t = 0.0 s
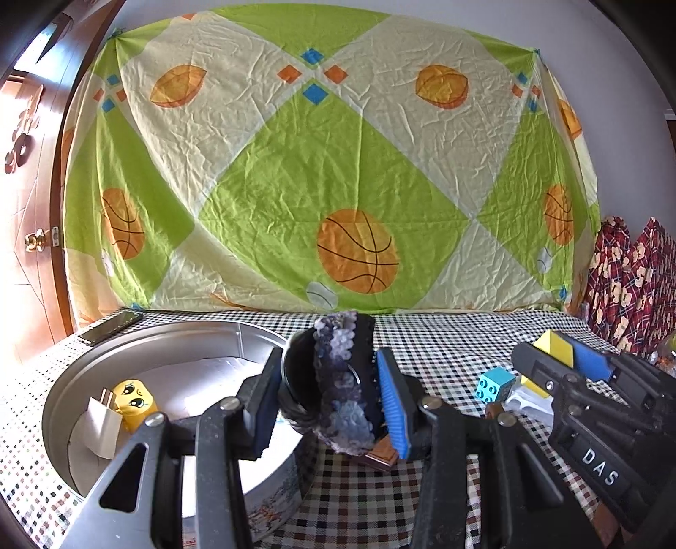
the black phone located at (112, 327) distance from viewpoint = 37.2 centimeters
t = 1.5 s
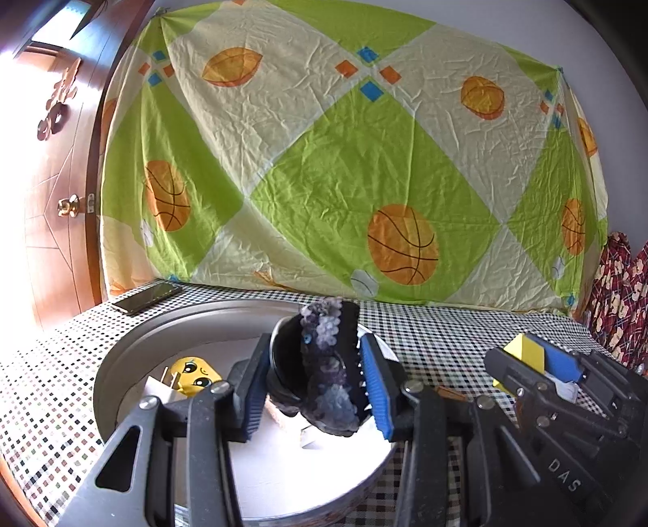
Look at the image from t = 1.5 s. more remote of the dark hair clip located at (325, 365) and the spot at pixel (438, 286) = The spot at pixel (438, 286)
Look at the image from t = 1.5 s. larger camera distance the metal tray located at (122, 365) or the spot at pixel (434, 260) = The spot at pixel (434, 260)
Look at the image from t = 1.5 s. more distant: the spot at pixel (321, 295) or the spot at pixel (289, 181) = The spot at pixel (321, 295)
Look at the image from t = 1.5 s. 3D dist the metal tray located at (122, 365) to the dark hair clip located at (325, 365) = 20.6 centimeters
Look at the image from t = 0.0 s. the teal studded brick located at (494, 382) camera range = 23.2 centimeters
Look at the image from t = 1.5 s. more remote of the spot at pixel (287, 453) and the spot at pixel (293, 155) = The spot at pixel (293, 155)
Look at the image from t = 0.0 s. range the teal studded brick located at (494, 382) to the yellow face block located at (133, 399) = 37.1 centimeters
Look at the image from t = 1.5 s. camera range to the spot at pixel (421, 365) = 30.0 centimeters
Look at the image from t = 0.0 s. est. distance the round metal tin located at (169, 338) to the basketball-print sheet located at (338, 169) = 38.0 centimeters
